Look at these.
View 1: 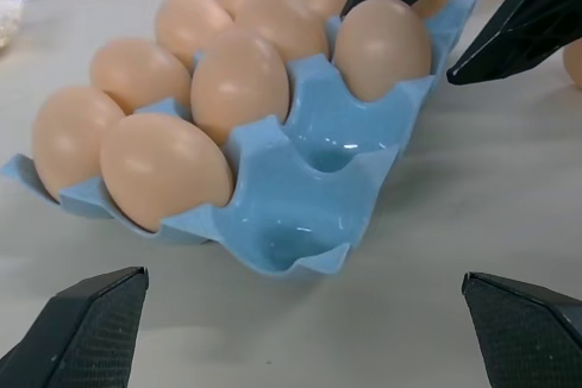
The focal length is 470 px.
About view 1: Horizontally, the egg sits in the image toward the left.
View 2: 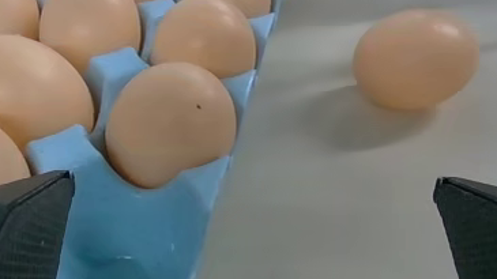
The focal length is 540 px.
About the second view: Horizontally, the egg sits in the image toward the left.
